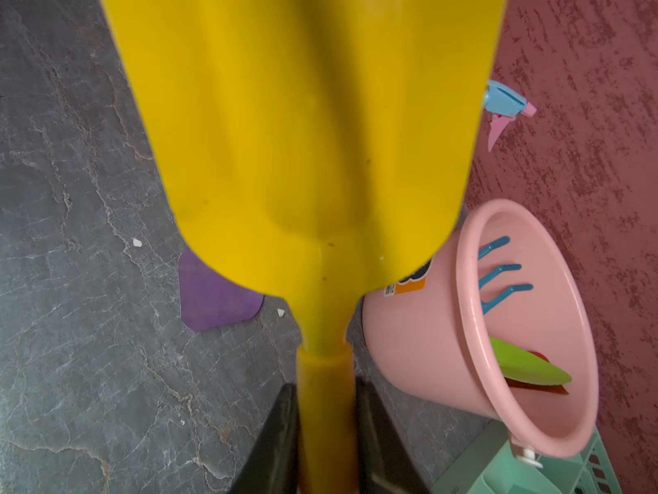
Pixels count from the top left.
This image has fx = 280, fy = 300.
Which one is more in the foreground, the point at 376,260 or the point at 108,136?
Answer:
The point at 376,260.
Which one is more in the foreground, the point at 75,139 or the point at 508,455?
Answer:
The point at 75,139.
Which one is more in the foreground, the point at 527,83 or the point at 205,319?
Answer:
The point at 205,319.
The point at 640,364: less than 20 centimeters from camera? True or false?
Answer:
False.
